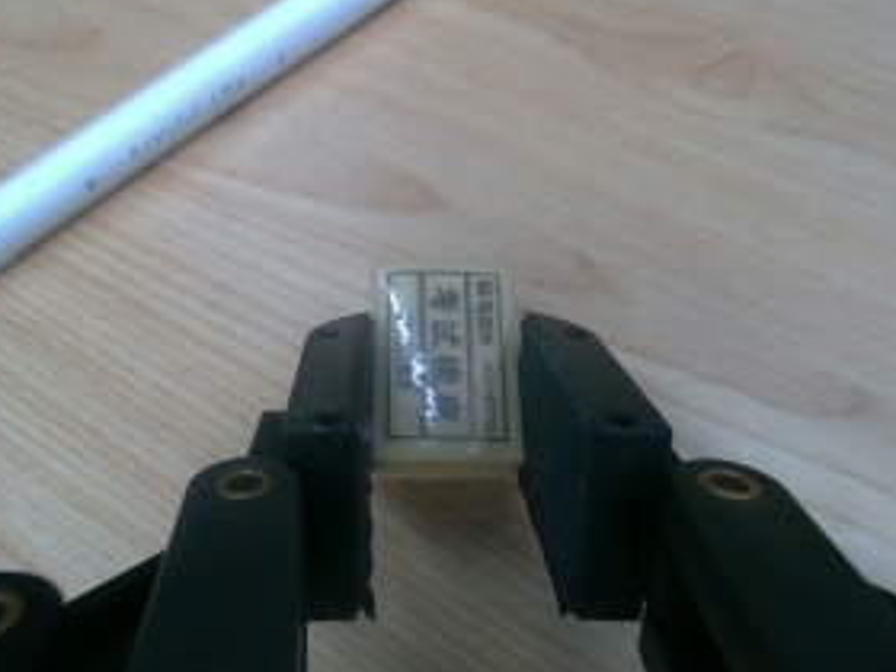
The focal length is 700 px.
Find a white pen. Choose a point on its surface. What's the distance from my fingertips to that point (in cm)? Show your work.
Where the fingertips would meet: pixel (431, 385), depth ~ 11.2 cm
White pen: pixel (145, 120), depth ~ 13.9 cm
Forward = object depth - fingertip depth = 13.9 - 11.2 = 2.7 cm
Right of the fingertips ~ -5.5 cm
Down from the fingertips ~ -5.2 cm
Distance = sqrt(forward**2 + right**2 + down**2) = sqrt(2.7**2 + (-5.5)**2 + (-5.2)**2) = 8.0 cm
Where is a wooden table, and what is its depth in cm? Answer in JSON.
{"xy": [820, 155], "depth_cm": 13.7}
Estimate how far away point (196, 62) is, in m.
0.143
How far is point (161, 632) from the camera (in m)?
0.052
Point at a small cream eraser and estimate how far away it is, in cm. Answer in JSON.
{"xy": [446, 382], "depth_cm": 9.1}
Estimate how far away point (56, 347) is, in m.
0.131
